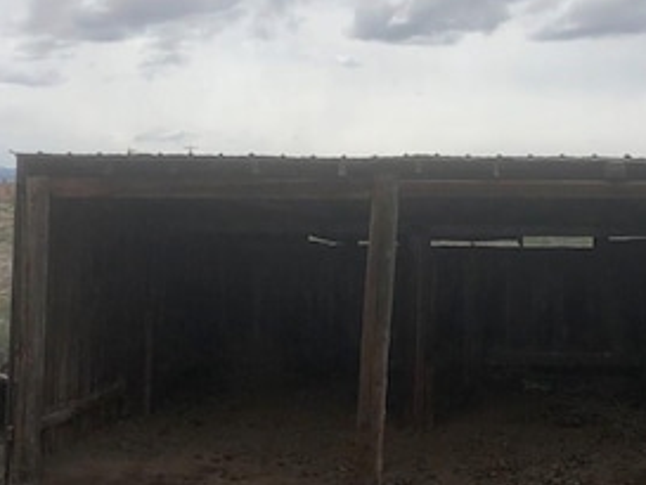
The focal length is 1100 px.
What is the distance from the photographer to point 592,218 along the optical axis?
36.2 ft

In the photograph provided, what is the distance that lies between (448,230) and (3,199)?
6885cm

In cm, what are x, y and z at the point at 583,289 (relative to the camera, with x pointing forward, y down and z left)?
(1216, 54, -294)

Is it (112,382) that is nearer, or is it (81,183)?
(81,183)

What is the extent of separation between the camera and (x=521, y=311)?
40.4 ft

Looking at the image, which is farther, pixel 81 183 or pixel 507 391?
pixel 507 391

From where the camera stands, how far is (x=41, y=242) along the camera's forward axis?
9802mm

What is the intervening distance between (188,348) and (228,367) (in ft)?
2.09

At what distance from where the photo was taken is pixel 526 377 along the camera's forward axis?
12.3 metres

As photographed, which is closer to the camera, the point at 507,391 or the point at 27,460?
the point at 27,460

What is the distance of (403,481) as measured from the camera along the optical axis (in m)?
9.71

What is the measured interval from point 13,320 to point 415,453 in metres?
3.86

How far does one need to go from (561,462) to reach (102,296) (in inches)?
188

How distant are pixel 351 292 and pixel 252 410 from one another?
73.6 inches

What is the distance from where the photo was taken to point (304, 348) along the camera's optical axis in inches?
526

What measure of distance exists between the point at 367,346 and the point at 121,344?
3560mm

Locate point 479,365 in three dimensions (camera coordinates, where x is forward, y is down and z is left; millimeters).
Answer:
(12314, 1394, -1768)

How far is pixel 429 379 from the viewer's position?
11.6 metres

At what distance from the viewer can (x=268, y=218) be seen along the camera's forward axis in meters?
12.2

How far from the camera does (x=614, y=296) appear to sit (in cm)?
1208

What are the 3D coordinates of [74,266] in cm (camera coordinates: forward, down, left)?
(1062, 22, 230)
